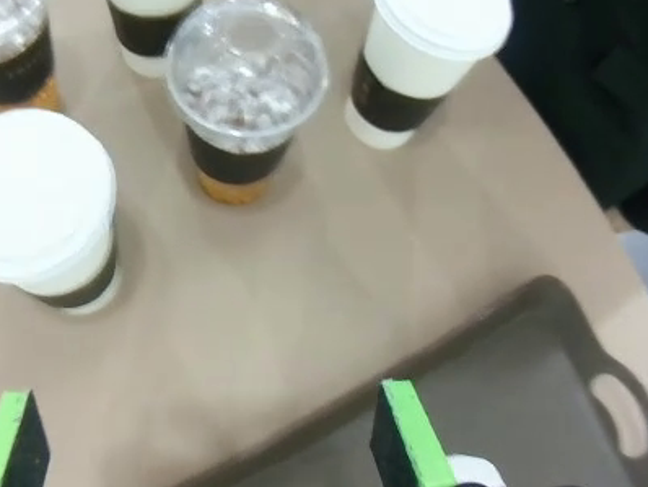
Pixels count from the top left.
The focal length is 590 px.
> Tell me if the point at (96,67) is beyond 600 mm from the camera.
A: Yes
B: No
B
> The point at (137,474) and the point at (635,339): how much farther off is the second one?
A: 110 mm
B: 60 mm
A
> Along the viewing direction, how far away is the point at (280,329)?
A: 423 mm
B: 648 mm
A
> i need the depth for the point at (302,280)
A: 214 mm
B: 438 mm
B
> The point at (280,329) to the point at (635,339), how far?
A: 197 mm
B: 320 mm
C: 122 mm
B
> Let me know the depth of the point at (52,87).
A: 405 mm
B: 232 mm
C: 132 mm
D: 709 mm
A
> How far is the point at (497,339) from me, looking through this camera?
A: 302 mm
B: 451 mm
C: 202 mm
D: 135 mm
B
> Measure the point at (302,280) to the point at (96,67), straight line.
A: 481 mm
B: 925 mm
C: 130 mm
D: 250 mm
D
